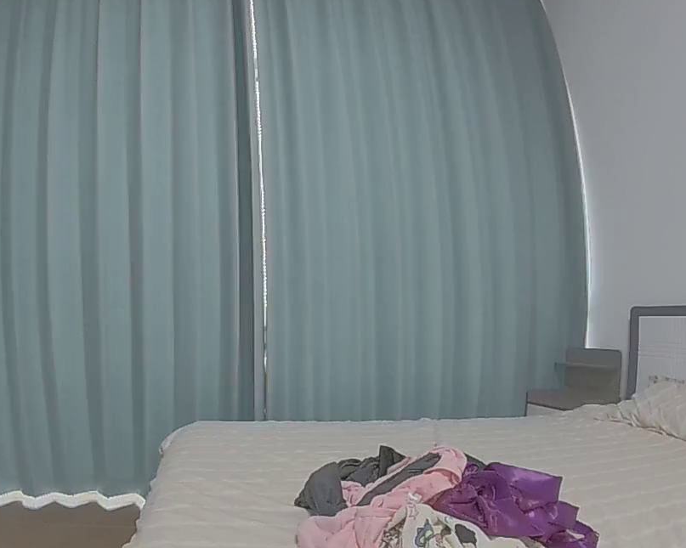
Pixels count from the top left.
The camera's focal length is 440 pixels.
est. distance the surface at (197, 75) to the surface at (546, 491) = 192 cm.
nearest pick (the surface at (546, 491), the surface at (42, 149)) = The surface at (546, 491).
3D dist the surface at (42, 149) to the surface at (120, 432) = 127 cm.
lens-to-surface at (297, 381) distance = 178 cm.
